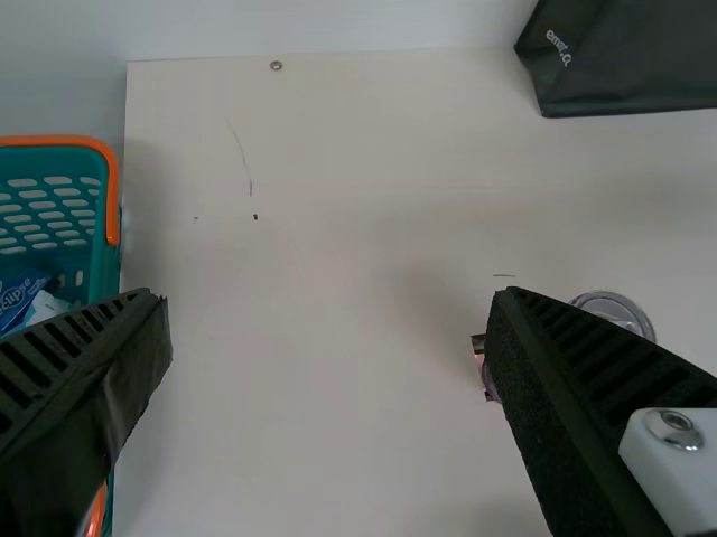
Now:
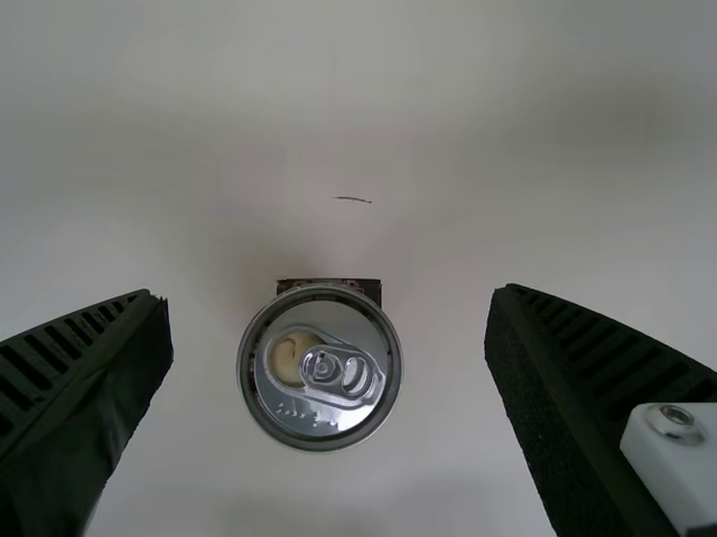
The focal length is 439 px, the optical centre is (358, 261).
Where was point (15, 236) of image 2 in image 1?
[288, 327]
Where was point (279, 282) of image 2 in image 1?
[472, 337]
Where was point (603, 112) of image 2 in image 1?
[643, 200]
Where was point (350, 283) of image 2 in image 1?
hidden
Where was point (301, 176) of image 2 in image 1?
[468, 264]
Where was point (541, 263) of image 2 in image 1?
[639, 302]
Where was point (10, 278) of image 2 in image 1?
[290, 357]
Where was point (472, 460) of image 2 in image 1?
hidden
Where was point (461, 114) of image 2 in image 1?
[556, 213]
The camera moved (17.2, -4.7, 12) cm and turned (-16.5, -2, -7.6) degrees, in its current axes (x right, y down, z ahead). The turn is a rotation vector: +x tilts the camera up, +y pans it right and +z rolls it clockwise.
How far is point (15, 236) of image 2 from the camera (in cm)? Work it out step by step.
In image 1: (288, 327)
Lens distortion: small
Without the rotation = (288, 327) rotated by (16.5, 2, 7.6) degrees = (304, 191)
Disparity in x = 304 - 15 = 289 px
Pixels from centre = 304 - 358 = -54 px
Depth = (focal length * move right - pixels from centre * move ahead) / disparity = (439 * 17.2 - (-54) * 12) / 289 = (7550.8 - (-648)) / 289 = 8198.8 / 289 = 28.4 cm
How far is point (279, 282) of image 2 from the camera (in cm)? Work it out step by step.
In image 1: (472, 337)
Lens distortion: small
Without the rotation = (472, 337) rotated by (16.5, 2, 7.6) degrees = (484, 225)
Disparity in x = 484 - 279 = 205 px
Pixels from centre = 484 - 358 = 126 px
Depth = (focal length * move right - pixels from centre * move ahead) / disparity = (439 * 17.2 - 126 * 12) / 205 = (7550.8 - 1512) / 205 = 6038.8 / 205 = 29.5 cm
